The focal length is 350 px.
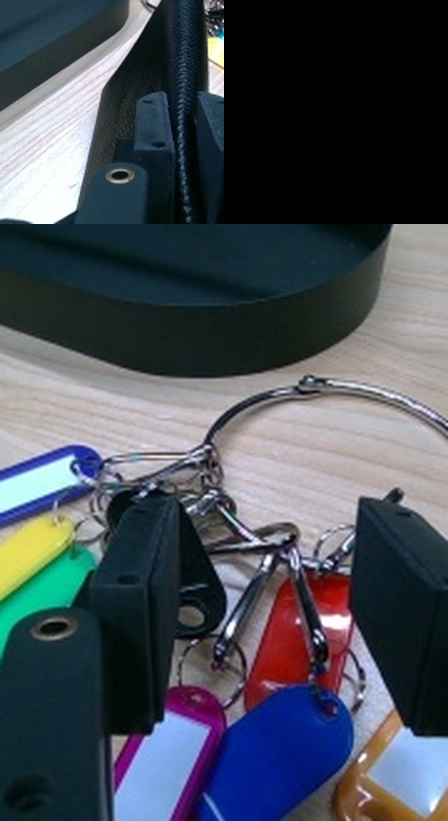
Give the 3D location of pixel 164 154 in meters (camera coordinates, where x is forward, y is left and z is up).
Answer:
(0.077, -0.012, -0.009)

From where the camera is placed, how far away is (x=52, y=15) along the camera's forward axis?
32.7 cm

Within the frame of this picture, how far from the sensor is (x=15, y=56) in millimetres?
281

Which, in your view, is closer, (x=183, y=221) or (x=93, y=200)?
(x=93, y=200)

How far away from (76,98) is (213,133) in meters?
0.178

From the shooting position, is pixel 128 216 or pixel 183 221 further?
pixel 183 221

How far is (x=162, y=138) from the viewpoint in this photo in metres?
0.082

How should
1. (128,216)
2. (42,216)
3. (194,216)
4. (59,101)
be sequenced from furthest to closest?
(59,101) → (42,216) → (194,216) → (128,216)

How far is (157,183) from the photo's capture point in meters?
0.078

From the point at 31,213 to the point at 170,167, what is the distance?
0.129 meters

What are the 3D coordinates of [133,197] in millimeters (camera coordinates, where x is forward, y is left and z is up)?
(65, -4, -16)

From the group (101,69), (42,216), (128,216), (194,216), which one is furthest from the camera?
(101,69)

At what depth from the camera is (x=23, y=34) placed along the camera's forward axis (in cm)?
30.4

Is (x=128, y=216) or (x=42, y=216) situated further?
(x=42, y=216)

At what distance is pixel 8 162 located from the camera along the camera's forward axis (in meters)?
0.212

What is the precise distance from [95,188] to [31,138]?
0.164 metres

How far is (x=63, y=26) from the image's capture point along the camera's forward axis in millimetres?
313

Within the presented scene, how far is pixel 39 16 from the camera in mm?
325

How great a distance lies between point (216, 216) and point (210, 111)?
2.8cm

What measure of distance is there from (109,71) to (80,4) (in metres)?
0.107

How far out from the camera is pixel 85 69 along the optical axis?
27.6 centimetres

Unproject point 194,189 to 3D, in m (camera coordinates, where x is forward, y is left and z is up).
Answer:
(0.091, -0.022, -0.021)
